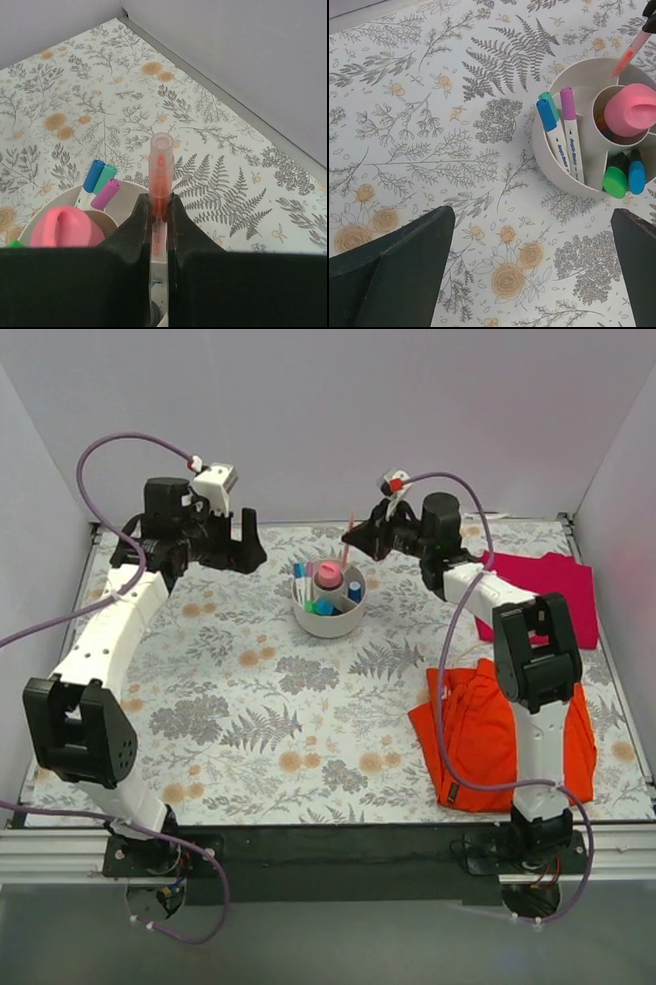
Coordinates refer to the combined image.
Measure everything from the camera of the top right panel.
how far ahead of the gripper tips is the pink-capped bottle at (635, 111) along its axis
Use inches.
5.0
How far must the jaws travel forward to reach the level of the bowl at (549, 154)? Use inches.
5.2
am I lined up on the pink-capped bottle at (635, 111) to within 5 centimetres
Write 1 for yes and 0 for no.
0
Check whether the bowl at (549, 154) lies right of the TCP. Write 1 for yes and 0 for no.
1
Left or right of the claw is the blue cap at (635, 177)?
right
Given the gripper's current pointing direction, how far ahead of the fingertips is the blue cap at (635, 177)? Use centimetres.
11.0
